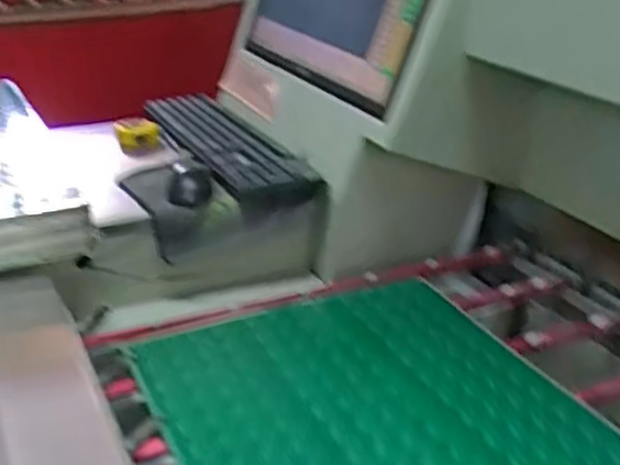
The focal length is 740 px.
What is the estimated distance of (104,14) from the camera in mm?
2062

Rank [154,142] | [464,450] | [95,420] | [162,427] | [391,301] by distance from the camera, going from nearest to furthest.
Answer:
[95,420] < [162,427] < [464,450] < [391,301] < [154,142]

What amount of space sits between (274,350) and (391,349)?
13.1cm

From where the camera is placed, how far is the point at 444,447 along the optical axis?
690 millimetres

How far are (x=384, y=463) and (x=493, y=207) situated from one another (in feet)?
1.67

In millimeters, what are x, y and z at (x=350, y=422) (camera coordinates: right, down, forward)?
(39, 186, 723)

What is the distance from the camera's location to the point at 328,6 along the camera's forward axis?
126.2cm

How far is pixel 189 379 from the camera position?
0.75m

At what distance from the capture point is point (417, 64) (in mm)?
919

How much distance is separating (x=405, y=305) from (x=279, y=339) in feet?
0.57

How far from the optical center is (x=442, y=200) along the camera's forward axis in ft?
3.48

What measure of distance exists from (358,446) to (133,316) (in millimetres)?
424

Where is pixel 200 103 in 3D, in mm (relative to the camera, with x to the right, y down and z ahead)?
(-188, -221, 1260)

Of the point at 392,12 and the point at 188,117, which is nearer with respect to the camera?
the point at 392,12

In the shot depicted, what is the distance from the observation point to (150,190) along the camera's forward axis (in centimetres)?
104.6

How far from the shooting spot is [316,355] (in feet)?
2.65

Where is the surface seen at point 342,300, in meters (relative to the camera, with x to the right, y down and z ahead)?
(0.040, 0.085, 0.928)

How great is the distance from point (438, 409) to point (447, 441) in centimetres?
4.8

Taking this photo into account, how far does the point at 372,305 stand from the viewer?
2.996 ft

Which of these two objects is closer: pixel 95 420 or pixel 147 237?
pixel 95 420

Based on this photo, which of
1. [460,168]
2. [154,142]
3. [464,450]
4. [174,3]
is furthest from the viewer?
[174,3]

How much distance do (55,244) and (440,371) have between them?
0.44m

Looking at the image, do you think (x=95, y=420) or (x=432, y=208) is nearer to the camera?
(x=95, y=420)
